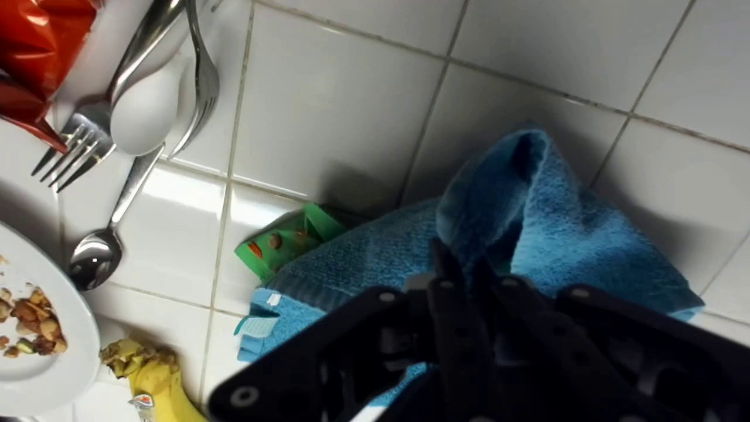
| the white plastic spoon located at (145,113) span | 6.6 centimetres. |
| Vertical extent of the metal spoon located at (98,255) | 1.9 centimetres. |
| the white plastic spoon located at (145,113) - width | 3.1 centimetres. |
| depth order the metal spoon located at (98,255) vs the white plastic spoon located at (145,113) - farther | The metal spoon. |
